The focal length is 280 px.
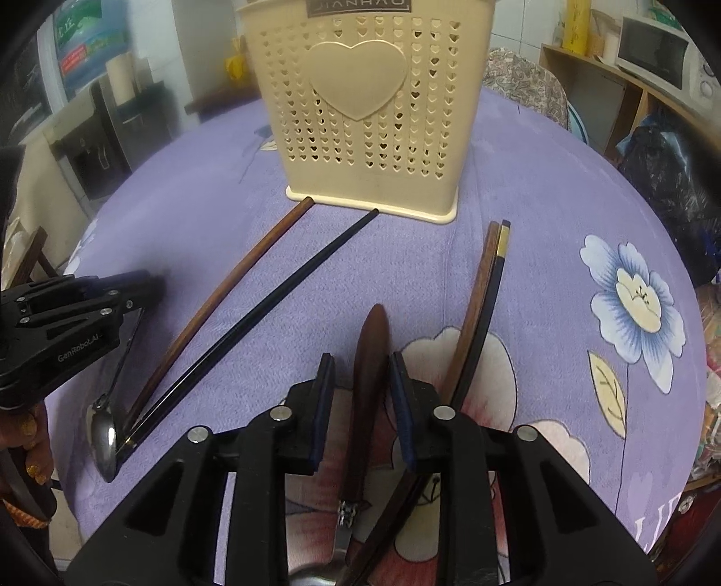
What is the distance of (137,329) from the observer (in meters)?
0.143

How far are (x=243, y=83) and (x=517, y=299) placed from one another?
95.7cm

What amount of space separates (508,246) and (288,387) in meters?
0.161

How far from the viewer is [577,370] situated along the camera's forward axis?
0.117m

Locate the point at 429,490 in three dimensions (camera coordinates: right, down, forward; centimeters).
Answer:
(2.9, 8.5, 9.4)

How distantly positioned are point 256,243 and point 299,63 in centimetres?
12.1

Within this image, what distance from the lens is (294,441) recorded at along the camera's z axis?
0.069 m

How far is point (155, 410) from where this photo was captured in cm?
11.3

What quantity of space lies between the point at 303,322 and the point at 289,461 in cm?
8.7

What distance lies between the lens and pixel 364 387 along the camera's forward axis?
0.385ft

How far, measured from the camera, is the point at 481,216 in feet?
0.612

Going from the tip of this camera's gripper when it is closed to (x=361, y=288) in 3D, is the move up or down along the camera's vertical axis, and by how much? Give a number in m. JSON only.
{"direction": "up", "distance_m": 0.038}

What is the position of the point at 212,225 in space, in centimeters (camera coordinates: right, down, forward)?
(-11.9, -5.2, 19.6)

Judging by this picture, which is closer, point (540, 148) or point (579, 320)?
point (579, 320)

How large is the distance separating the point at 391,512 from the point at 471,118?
0.633ft

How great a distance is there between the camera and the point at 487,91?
38.2 centimetres

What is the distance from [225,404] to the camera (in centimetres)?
11.9

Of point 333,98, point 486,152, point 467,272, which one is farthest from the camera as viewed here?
point 486,152

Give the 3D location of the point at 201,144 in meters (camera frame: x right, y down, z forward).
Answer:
(-0.226, -0.207, 0.305)

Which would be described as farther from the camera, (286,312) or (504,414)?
(286,312)

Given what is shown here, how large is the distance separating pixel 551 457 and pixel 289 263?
0.163m

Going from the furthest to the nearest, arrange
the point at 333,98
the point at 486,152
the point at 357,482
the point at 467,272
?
the point at 486,152
the point at 467,272
the point at 333,98
the point at 357,482

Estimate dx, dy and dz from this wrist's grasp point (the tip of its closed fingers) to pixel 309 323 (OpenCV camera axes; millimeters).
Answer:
(-28, -19, 15)

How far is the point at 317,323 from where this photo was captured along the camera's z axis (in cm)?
14.3

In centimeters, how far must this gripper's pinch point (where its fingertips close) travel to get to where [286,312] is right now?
5.2

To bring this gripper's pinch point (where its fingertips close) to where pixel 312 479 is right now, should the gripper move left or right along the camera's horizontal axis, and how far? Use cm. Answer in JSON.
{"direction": "left", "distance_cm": 2.2}

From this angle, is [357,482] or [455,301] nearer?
[357,482]
